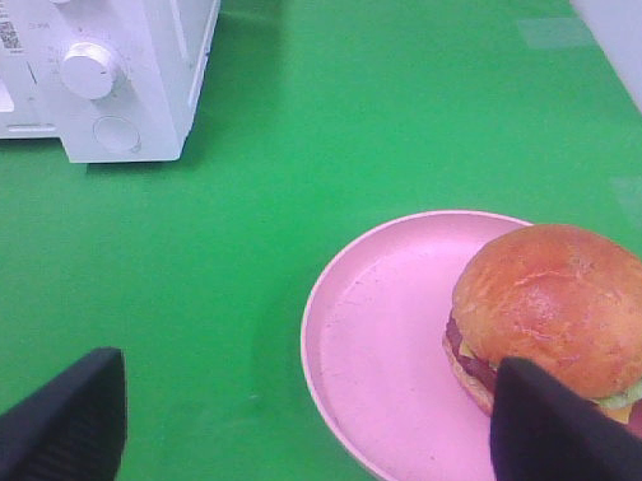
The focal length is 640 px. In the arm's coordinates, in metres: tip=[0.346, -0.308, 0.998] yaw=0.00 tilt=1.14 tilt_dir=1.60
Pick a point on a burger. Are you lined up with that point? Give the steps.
Burger: pixel (557, 312)
Where the gripper would land if lowered vertically: below the image
Offset right in the image ~ 0.106 m
Offset up in the image ~ 0.113 m
Image right, in the arm's axes = (cos(yaw), sin(yaw)) = (cos(0.00), sin(0.00)) = (1.000, 0.000)
Image up, in the arm's axes = (-sin(yaw), cos(yaw)) = (0.000, 1.000)
Move = offset right * image right + offset up * image up = 0.106 * (1.000, 0.000) + 0.113 * (0.000, 1.000) = (0.106, 0.113) m
New position = tip + move = (0.346, -0.308) + (0.106, 0.113) = (0.452, -0.195) m
Length of the move = sqrt(0.106**2 + 0.113**2) = 0.155 m
Lined up (within 0.02 m)? 0.155 >= 0.02, so no
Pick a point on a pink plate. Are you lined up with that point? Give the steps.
Pink plate: pixel (385, 370)
Where the gripper would land if lowered vertically: below the image
Offset right in the image ~ 0.037 m
Offset up in the image ~ 0.148 m
Image right, in the arm's axes = (cos(yaw), sin(yaw)) = (cos(0.00), sin(0.00)) = (1.000, 0.000)
Image up, in the arm's axes = (-sin(yaw), cos(yaw)) = (0.000, 1.000)
Move = offset right * image right + offset up * image up = 0.037 * (1.000, 0.000) + 0.148 * (0.000, 1.000) = (0.037, 0.148) m
New position = tip + move = (0.346, -0.308) + (0.037, 0.148) = (0.383, -0.160) m
Length of the move = sqrt(0.037**2 + 0.148**2) = 0.153 m
Lined up (within 0.02 m)? 0.153 >= 0.02, so no
